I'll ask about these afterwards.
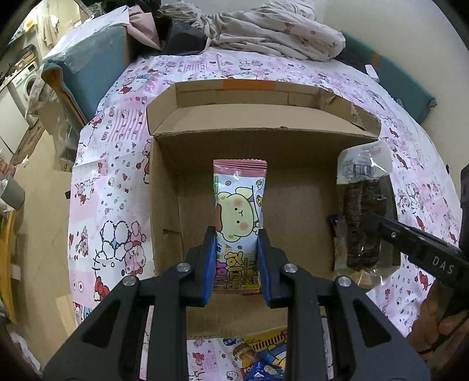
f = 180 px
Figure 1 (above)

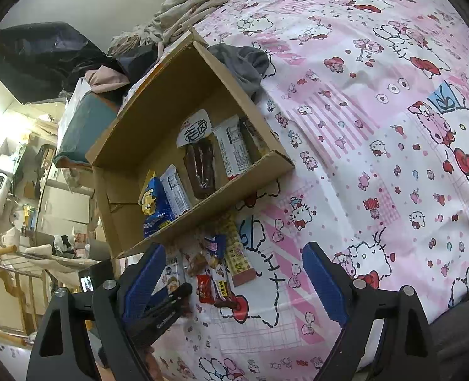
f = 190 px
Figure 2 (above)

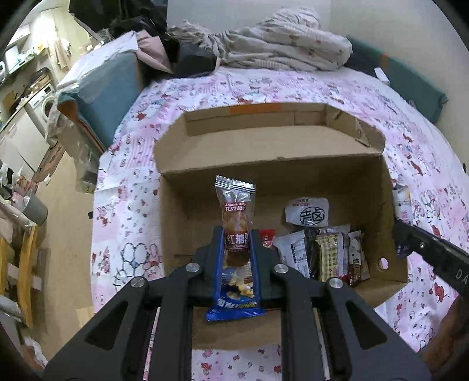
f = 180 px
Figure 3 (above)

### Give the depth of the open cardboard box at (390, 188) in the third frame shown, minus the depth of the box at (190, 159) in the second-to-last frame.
-11.2 cm

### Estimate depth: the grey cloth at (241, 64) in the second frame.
27.2 cm

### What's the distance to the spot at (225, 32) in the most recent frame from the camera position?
81.8 cm

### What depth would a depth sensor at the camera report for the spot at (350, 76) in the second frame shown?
18.4 cm

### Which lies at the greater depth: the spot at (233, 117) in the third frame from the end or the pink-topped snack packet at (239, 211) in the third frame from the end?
the spot at (233, 117) in the third frame from the end

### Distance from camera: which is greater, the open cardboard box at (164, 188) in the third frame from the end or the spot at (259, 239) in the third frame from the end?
the open cardboard box at (164, 188) in the third frame from the end

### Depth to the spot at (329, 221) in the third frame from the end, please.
25.0 cm

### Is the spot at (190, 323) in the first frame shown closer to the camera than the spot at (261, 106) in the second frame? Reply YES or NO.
YES

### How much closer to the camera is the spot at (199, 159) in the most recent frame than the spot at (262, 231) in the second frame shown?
3.3 cm

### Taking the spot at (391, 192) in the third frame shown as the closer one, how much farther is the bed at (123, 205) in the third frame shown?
14.4 cm

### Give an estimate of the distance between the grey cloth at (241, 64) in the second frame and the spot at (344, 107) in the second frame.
18.1 cm

